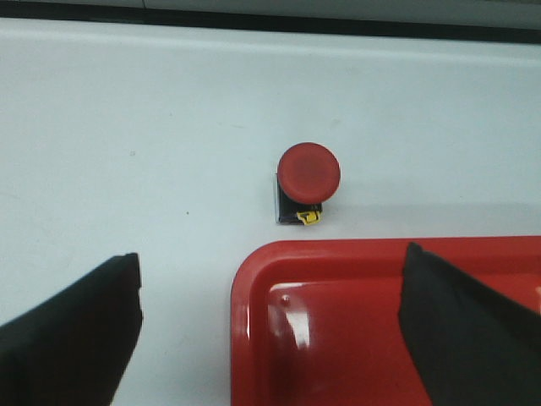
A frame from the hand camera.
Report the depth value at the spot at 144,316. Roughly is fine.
29 cm

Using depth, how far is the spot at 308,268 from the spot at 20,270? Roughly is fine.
20 cm

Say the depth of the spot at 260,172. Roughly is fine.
33 cm

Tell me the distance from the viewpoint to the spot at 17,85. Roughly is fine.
33 cm

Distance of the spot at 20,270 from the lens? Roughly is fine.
29 cm

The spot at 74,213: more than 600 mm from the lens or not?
no

